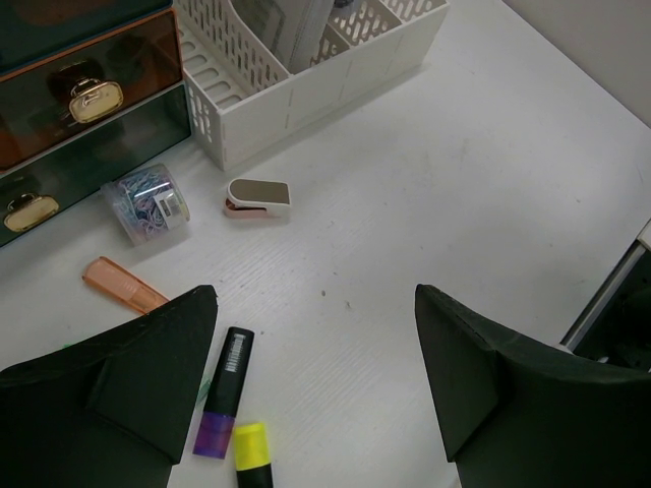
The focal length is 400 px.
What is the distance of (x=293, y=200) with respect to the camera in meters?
0.424

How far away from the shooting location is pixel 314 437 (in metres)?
0.341

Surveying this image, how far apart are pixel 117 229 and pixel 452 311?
354mm

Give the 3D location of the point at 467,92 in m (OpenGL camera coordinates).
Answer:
(0.190, 0.216, -0.542)

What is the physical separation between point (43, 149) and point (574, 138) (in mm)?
619

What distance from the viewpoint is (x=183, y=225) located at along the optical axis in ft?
1.276

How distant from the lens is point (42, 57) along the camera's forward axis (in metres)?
0.246

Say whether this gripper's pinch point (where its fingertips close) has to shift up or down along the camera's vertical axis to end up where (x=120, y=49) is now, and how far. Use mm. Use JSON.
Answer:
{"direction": "up", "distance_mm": 159}

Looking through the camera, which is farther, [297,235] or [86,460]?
[297,235]

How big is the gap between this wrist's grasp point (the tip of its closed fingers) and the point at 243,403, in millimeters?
232

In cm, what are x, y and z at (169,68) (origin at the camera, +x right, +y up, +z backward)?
(-13.2, 15.1, -32.8)

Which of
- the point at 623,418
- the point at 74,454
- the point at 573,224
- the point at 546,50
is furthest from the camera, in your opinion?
the point at 546,50

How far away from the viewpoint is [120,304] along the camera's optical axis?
1.144ft

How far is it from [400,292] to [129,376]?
1.128ft

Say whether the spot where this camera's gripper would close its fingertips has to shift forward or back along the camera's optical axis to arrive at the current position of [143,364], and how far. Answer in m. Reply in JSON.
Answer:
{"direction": "back", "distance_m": 0.057}

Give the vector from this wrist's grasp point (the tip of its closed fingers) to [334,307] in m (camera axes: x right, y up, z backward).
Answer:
(0.011, -0.040, -0.239)

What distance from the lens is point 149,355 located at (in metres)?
0.095

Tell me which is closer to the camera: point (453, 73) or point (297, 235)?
point (297, 235)

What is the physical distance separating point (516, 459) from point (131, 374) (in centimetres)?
8.0

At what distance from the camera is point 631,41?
55.9cm

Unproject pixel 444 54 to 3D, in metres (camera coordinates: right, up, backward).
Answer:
(0.164, 0.278, -0.561)

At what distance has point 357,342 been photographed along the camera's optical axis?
1.248 ft

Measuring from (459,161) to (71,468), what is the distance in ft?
1.619

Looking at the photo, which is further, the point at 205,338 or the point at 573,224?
the point at 573,224

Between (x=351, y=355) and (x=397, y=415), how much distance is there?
0.221 feet

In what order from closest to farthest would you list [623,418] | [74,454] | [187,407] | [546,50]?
[623,418]
[74,454]
[187,407]
[546,50]

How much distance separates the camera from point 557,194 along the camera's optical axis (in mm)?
505
